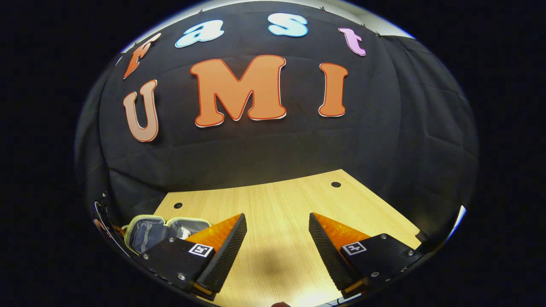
Input: Quick check: how far is the spot at 302,207 from the spot at 219,240? Use centimeters. Leave out the unit.
Output: 51.4
Input: The spot at 181,203 vs the spot at 191,104: how much deeper into the scene is the first? Use centimeters. Leave out the unit.
Output: 13.5
Input: Is it the spot at 219,240 or the spot at 302,207 that's closer to the camera?
Output: spot at 219,240
